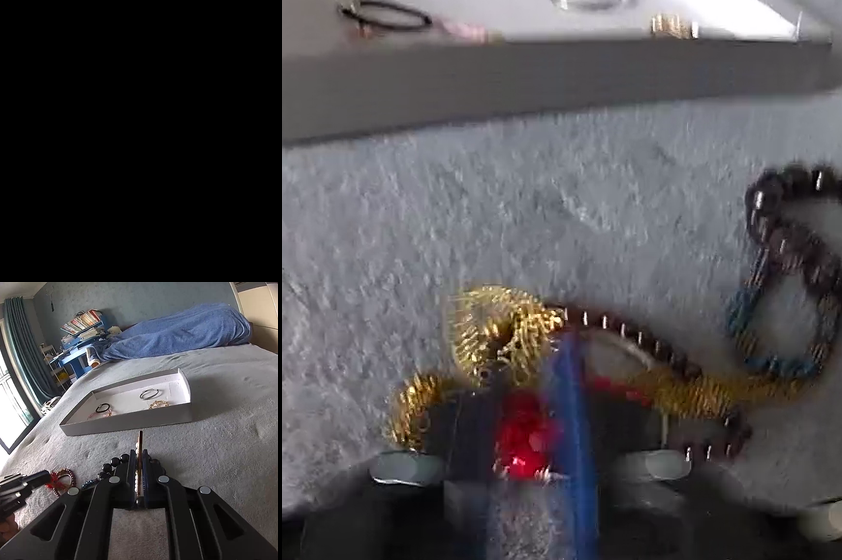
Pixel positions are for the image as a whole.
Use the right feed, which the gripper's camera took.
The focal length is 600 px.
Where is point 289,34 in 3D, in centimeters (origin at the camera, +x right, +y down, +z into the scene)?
(-13.4, -11.7, 25.2)

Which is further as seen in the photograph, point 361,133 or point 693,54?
point 693,54

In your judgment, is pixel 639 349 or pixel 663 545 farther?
pixel 639 349

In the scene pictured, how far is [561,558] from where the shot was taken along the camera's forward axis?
4.73 inches

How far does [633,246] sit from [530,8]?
0.624ft

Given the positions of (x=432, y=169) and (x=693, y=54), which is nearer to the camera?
(x=432, y=169)

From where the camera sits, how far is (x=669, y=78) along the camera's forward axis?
0.820 ft

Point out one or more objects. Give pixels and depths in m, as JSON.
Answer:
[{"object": "shallow grey-and-white box", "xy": [534, 85], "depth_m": 0.224}]

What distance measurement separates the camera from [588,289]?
0.178 m

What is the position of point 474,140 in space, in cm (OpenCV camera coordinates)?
(-3.3, -5.3, 22.0)

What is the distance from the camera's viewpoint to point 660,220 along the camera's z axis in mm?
205

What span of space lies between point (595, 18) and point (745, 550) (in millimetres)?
310

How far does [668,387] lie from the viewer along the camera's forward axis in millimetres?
156

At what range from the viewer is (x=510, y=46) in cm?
20.4

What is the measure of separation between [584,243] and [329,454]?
0.103 meters

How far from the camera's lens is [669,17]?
0.339m

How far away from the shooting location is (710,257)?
19.6 centimetres

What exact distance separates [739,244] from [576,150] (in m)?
0.072
